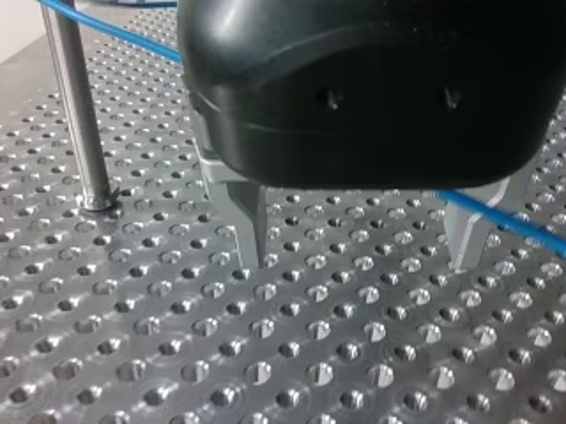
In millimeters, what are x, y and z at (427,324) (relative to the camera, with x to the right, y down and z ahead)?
(53, 41, 194)

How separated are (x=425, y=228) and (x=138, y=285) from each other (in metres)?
0.129

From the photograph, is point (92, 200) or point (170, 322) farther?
point (92, 200)

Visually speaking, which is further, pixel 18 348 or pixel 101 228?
pixel 101 228

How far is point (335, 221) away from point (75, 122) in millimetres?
120

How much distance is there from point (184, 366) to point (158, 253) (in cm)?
6.3

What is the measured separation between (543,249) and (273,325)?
0.129 m

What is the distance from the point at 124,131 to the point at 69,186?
6.5 cm

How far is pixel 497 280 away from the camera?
0.707 ft

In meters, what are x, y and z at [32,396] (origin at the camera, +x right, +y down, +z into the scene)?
(-0.075, 0.056, 0.167)

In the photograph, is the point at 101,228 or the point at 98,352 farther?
the point at 101,228

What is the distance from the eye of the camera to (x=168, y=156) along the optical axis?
0.301m

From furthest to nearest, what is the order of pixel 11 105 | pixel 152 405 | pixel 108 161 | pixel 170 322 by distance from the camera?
pixel 11 105 > pixel 108 161 > pixel 170 322 > pixel 152 405

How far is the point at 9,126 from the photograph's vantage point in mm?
328

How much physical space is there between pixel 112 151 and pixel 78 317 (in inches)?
5.20

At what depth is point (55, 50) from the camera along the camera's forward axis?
217 mm

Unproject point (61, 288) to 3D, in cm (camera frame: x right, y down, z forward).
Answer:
(-8.3, 2.9, 20.8)

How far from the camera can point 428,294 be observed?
20.8cm

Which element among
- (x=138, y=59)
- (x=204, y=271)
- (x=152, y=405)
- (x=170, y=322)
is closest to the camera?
(x=152, y=405)

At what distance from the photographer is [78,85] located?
22.5 centimetres

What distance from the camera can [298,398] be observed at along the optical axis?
16.6 cm

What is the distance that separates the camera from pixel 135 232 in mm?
243

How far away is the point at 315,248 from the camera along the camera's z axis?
0.232 m
